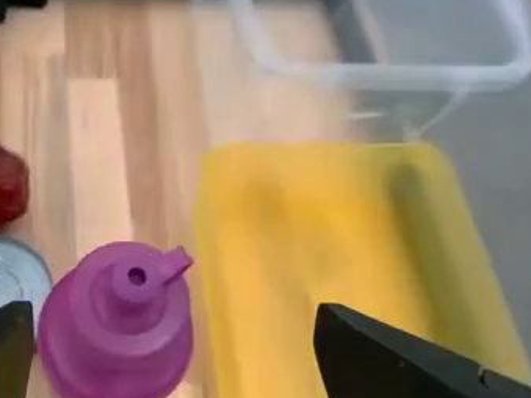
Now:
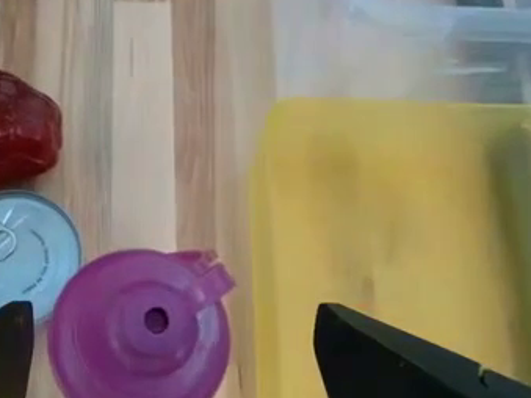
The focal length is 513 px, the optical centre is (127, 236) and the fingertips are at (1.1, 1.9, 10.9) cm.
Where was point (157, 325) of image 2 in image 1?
[138, 281]
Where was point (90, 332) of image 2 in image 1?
[78, 312]
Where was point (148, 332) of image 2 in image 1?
[132, 286]
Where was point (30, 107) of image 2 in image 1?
[2, 162]
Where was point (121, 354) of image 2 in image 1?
[108, 320]
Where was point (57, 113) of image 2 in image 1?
[25, 168]
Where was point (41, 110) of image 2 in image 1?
[12, 164]
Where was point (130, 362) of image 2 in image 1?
[117, 323]
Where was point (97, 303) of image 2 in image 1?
[84, 285]
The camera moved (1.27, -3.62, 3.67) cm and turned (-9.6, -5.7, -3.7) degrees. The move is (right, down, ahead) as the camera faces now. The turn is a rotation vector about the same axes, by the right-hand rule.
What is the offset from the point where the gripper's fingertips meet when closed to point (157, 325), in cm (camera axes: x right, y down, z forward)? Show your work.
Same point in image 1: (138, 281)
Lens distortion: small
Without the rotation = (138, 281) rotated by (9.6, 5.7, 3.7) degrees = (189, 197)
Parallax in y = 197 - 325 = -128 px
Pixels from centre = 197 - 236 = -39 px
Depth = (focal length × move down - pixels from centre × move ahead) / parallax = (513 × (-3.62) - (-39) × 3.67) / (-128) = (-1857.06 - (-143.13)) / (-128) = -1713.93 / (-128) = 13.4 cm
Right of the camera = (x - centre x) × depth / focal length = (157 - 127) × 13.4 / 513 = 0.8 cm
Down from the camera = (y - centre y) × depth / focal length = (325 - 236) × 13.4 / 513 = 2.3 cm
From the fingertips = (right, down, depth) - fingertips = (0.8, 2.3, 13.4) - (1.1, 1.9, 10.9) = (-0.3, 0.4, 2.5) cm
Between the fingers? no
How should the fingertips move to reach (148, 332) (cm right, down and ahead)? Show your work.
Same point in image 1: (132, 286)
Lens distortion: small
Without the rotation = (132, 286) rotated by (9.6, 5.7, 3.7) degrees = (183, 202)
Parallax in y = 202 - 332 = -130 px
Pixels from centre = 202 - 236 = -34 px
Depth = (focal length × move down - pixels from centre × move ahead) / parallax = (513 × (-3.62) - (-34) × 3.67) / (-130) = (-1857.06 - (-124.78)) / (-130) = -1732.28 / (-130) = 13.3 cm
Right of the camera = (x - centre x) × depth / focal length = (148 - 127) × 13.3 / 513 = 0.5 cm
Down from the camera = (y - centre y) × depth / focal length = (332 - 236) × 13.3 / 513 = 2.5 cm
From the fingertips = (right, down, depth) - fingertips = (0.5, 2.5, 13.3) - (1.1, 1.9, 10.9) = (-0.6, 0.6, 2.4) cm
Between the fingers? no
